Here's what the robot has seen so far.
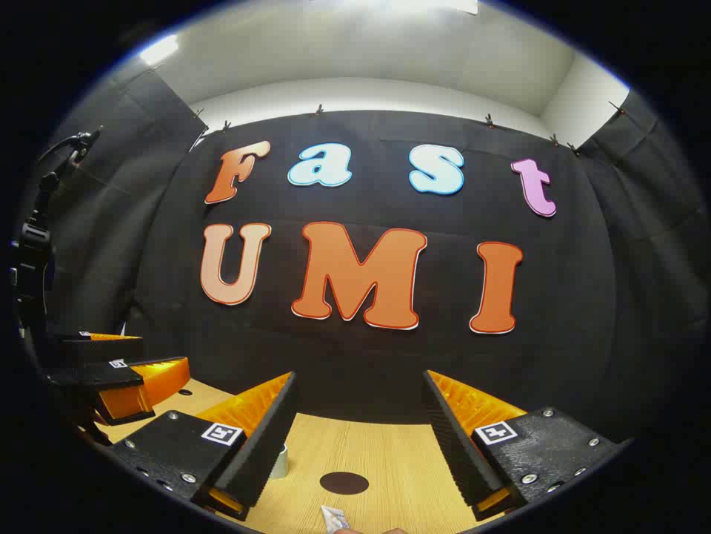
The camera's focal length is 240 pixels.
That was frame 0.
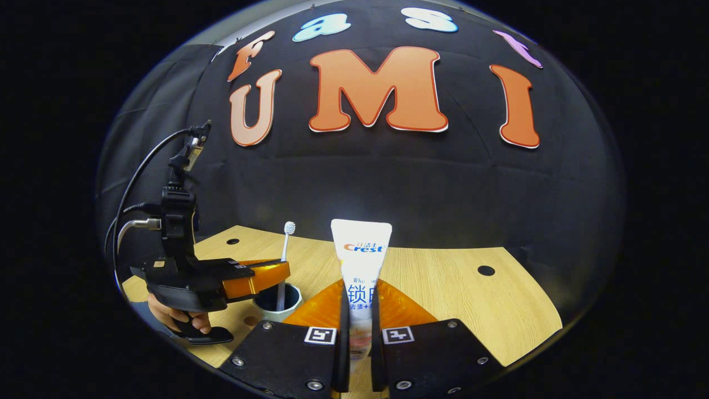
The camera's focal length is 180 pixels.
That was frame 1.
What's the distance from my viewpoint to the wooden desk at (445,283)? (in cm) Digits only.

34.1

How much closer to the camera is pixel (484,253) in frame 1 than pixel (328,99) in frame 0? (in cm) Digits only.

45.9

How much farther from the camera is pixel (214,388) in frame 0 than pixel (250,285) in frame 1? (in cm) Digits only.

47.0

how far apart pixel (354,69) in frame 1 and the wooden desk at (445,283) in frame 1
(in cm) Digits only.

64.9

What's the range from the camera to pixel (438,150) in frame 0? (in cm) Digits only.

70.3

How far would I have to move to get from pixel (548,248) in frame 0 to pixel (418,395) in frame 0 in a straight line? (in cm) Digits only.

66.3

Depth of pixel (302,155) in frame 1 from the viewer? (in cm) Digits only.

48.6

